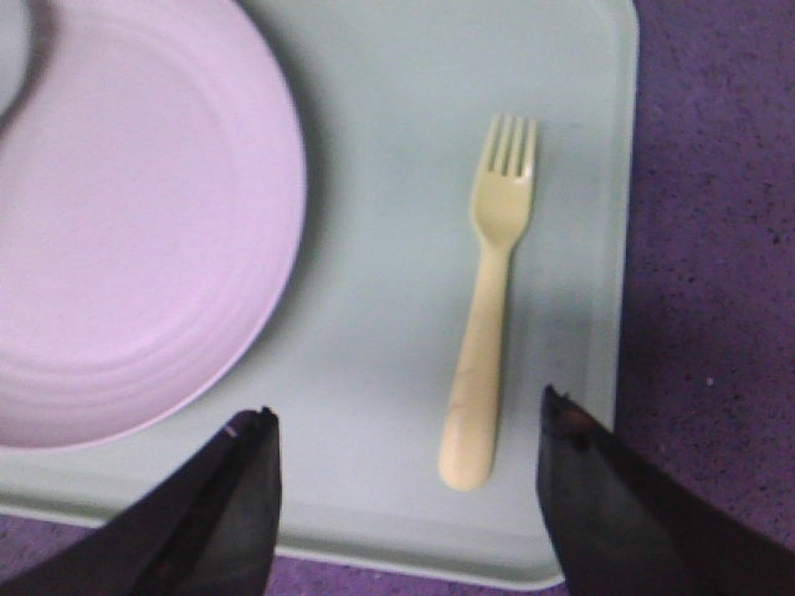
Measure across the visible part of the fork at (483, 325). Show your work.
Real size ≈ 16.9 cm
Edge pixels: (460, 491), (513, 117)
Apparent size = √((513 − 460)² + (491 − 117)²) = 378 px
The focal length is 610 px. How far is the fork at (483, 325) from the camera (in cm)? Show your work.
Depth = focal length × real size ÷ apparent size = 610 × 16.9 ÷ 378 = 27.3 cm
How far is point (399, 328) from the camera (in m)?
0.276
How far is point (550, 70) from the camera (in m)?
0.283
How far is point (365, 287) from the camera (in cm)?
27.8
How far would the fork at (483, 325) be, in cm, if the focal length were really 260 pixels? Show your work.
Depth = focal length × real size ÷ apparent size = 260 × 16.9 ÷ 378 = 11.6 cm
